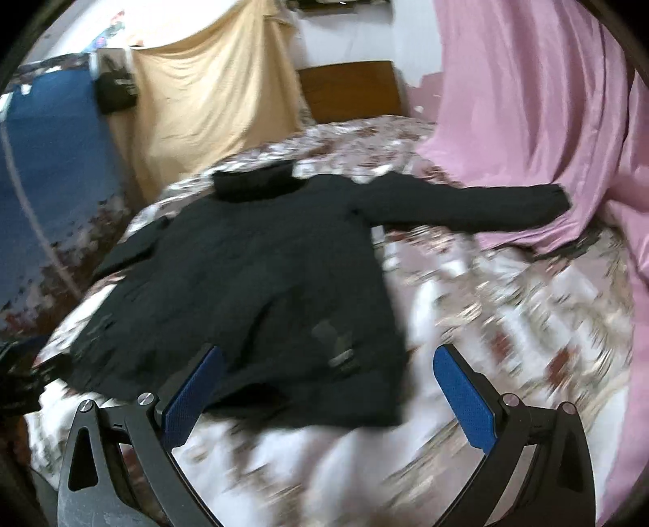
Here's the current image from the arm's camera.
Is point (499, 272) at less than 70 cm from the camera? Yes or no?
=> Yes.
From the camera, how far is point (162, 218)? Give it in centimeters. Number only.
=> 61.1
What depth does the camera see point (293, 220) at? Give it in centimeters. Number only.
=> 49.9
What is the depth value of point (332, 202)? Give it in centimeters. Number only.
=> 52.2
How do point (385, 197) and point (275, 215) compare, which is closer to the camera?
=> point (385, 197)
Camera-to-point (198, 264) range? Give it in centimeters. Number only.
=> 42.5
